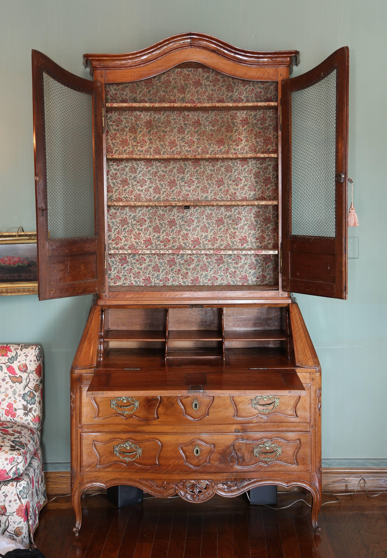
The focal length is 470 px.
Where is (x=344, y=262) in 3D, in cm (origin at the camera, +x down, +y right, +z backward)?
(-8, 73, -227)

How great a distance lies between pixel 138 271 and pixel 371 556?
1.96 metres

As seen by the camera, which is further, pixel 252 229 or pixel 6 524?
pixel 252 229

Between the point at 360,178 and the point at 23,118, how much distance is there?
6.84 feet

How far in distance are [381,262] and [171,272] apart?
4.29ft

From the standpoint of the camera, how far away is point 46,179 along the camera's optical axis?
7.39ft

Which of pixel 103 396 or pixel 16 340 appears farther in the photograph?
pixel 16 340

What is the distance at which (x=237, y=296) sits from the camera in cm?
263

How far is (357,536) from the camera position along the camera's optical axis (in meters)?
2.42

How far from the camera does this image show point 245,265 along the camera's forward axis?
9.66 ft

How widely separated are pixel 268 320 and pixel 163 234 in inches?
33.2

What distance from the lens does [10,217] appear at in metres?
2.90

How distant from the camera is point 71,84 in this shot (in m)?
2.40

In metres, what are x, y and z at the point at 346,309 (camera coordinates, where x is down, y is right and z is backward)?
(0.19, 0.96, -2.95)

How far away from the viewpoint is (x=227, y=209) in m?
2.92

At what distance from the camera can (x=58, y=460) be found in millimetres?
2988

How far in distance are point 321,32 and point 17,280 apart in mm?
2384

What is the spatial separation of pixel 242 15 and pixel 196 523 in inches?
116

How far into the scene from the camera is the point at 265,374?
2.41 metres

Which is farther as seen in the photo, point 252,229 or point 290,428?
point 252,229

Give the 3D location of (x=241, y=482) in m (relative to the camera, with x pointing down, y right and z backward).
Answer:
(1.03, 0.24, -2.36)
